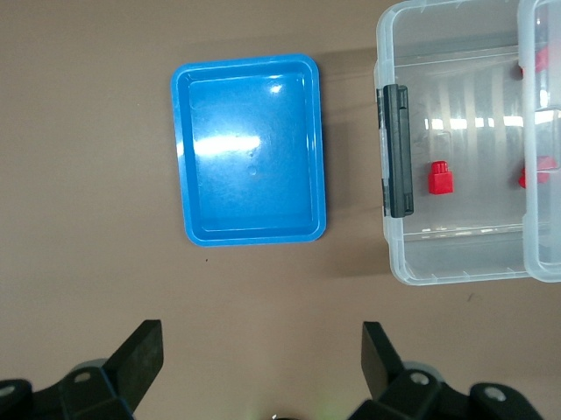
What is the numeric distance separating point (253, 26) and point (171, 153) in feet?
0.910

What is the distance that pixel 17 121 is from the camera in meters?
0.656

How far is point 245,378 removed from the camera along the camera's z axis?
2.321ft

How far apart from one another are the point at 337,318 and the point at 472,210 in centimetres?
33.2

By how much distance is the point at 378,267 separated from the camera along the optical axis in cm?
65.8

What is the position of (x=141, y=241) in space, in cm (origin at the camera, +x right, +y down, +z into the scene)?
(-28.3, 5.6, 67.7)

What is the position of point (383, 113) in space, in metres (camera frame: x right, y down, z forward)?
(0.135, -0.135, 0.455)

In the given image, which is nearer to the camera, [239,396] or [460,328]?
[460,328]

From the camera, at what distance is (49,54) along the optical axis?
63.4 centimetres

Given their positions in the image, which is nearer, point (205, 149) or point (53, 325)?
point (205, 149)

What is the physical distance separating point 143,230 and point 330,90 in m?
0.449

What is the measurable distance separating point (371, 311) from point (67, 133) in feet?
2.262

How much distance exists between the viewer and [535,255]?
1.598 feet

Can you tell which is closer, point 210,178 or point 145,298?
point 210,178

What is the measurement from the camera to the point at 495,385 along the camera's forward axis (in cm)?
9.8

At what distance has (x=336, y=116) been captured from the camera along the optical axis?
623 mm

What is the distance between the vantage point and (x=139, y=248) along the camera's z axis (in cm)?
68.0
